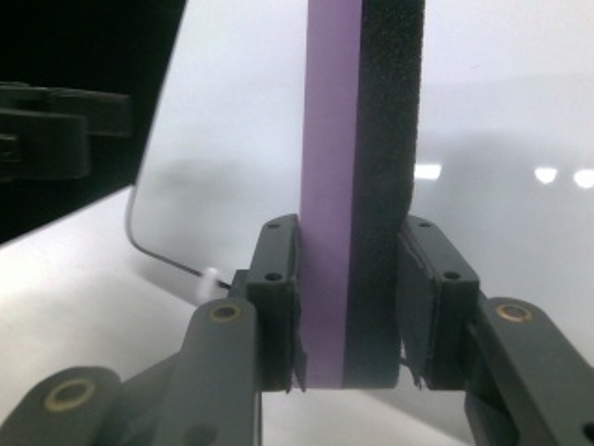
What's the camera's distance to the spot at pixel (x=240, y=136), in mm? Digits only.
264
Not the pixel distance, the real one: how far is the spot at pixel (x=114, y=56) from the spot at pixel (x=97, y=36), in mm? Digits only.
58
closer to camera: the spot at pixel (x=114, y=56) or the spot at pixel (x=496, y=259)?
spot at pixel (x=496, y=259)
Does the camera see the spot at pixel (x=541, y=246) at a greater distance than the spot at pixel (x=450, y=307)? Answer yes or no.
yes
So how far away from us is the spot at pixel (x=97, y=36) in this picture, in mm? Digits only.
1052
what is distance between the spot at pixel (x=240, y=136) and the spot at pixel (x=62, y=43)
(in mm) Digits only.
987
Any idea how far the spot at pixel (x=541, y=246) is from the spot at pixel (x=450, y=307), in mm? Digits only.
96
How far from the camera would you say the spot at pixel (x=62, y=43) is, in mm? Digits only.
999
